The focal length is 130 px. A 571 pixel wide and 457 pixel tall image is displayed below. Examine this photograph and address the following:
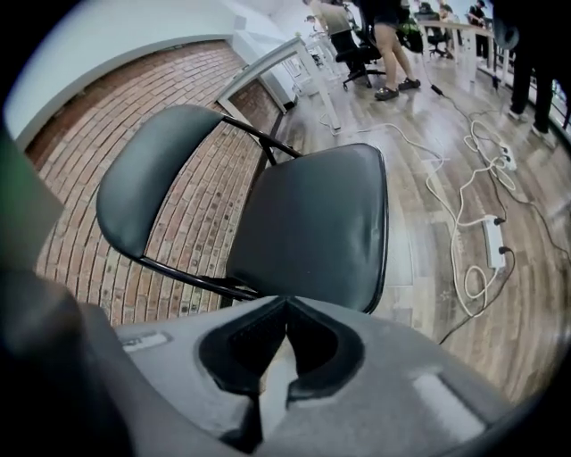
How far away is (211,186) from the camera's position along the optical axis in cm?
79.8

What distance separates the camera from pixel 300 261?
0.791 feet

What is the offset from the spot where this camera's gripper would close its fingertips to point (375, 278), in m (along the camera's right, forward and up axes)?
(0.129, 0.057, -0.017)

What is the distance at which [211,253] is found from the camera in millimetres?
772

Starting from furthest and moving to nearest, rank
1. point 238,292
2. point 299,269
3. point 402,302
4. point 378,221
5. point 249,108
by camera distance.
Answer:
point 249,108 > point 402,302 > point 238,292 > point 299,269 > point 378,221

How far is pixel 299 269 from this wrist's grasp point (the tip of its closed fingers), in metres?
0.133

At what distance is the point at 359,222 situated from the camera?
0.203m

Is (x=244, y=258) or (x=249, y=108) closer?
(x=244, y=258)

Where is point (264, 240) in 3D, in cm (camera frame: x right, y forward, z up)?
(-5.5, 31.5, -3.0)

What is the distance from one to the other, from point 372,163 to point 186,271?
903 mm

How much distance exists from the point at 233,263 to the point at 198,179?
0.681 m

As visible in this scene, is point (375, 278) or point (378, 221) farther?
point (378, 221)

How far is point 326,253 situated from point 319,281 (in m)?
0.046

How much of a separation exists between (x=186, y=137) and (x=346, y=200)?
15.99 inches

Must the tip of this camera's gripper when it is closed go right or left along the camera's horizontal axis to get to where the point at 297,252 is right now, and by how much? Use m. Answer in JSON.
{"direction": "right", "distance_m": 0.025}

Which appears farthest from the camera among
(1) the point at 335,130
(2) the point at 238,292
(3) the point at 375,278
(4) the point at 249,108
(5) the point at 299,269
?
(4) the point at 249,108

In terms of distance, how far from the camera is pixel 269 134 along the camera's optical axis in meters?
1.407

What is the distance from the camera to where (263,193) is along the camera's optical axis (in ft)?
1.312

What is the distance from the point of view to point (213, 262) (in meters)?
0.774

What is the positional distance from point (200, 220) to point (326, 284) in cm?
80.3

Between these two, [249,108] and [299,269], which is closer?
[299,269]

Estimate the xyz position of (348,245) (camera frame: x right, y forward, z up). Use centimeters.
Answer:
(9.5, 20.1, -2.8)

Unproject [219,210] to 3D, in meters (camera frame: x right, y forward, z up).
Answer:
(-0.462, 0.843, 0.119)

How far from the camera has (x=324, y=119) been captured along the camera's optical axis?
1134mm

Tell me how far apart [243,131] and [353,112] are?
1.041 metres

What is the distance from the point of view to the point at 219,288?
26.0 centimetres

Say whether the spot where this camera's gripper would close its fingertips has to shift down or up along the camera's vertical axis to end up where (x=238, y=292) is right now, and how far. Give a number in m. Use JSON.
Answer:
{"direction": "down", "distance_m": 0.091}
